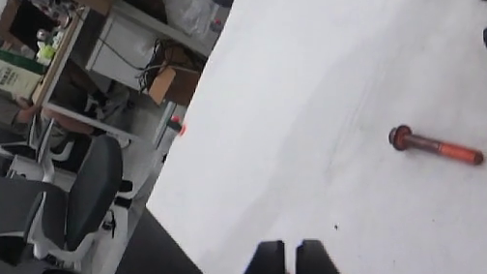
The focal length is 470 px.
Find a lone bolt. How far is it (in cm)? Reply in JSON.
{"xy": [437, 146], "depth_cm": 32.7}
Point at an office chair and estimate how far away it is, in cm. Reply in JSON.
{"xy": [84, 196], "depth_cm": 221.6}
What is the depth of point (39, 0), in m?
2.578
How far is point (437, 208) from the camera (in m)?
0.321
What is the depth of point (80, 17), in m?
2.425
